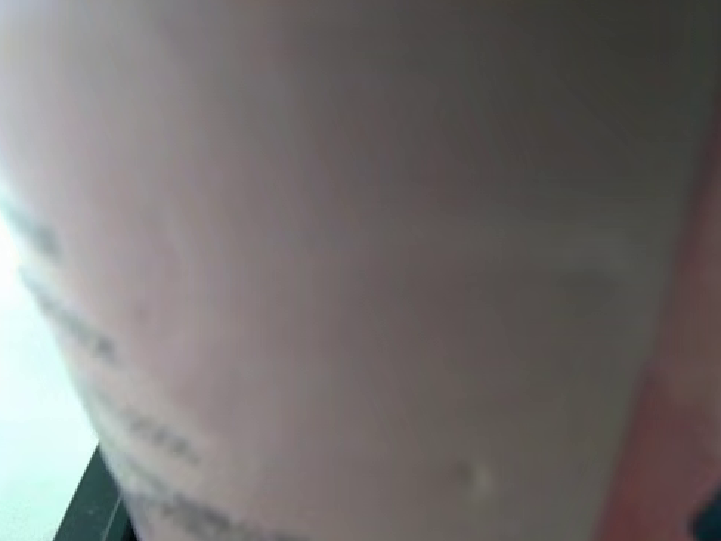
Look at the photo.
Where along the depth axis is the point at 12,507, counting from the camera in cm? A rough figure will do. 10 centimetres.
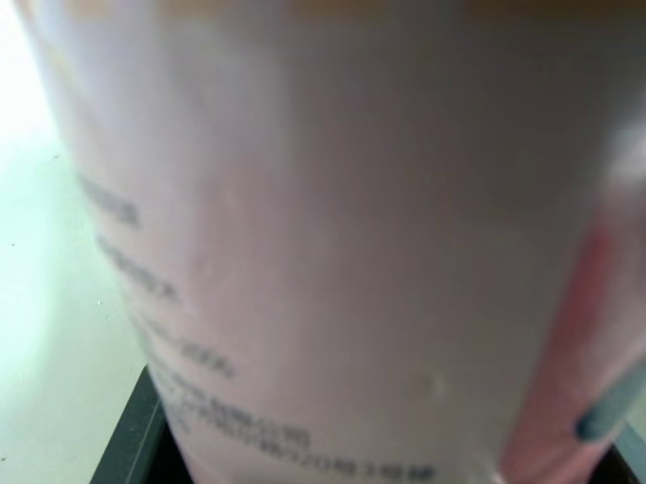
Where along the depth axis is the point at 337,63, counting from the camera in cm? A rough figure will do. 7 centimetres.
